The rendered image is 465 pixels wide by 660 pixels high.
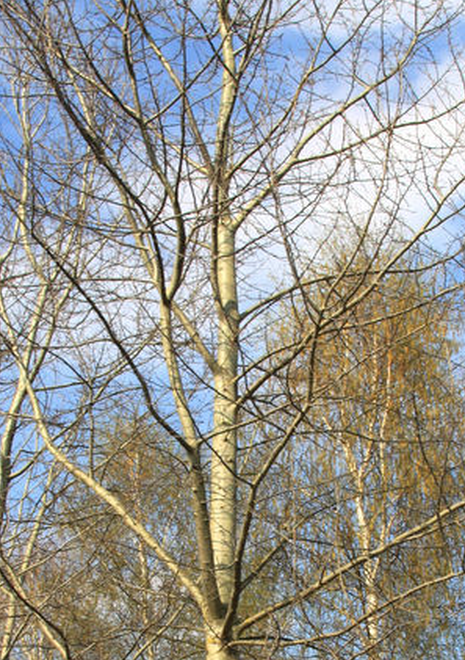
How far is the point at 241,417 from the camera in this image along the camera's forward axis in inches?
294

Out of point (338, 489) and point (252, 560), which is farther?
point (252, 560)

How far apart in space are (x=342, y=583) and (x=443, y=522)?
1.59 metres

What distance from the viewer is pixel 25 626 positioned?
28.3 ft

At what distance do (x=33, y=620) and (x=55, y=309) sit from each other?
2.32m

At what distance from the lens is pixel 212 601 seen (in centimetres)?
659

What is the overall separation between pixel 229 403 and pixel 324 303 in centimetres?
152

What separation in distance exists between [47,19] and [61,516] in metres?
4.86

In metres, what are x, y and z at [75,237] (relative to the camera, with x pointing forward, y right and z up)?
(7.37, -1.03, 0.59)

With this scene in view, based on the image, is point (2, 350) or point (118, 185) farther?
point (2, 350)

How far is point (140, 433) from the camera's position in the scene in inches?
311

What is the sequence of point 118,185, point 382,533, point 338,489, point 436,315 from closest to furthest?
point 118,185 → point 338,489 → point 436,315 → point 382,533

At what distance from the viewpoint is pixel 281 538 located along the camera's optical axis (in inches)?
259

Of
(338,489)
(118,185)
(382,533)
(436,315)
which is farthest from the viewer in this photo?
(382,533)

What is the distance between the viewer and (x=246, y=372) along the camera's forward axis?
277 inches

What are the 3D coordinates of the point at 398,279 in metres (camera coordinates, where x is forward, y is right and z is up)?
(9.85, 1.50, 0.44)

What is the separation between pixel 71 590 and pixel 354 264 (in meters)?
3.91

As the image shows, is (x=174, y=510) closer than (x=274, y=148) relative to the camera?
No

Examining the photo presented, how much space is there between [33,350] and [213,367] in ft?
7.88

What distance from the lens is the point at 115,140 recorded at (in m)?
6.84

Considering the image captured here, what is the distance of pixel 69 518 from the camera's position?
939 centimetres

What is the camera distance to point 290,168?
6.99 metres

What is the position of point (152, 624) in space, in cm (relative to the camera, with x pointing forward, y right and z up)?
(692, -53, -192)
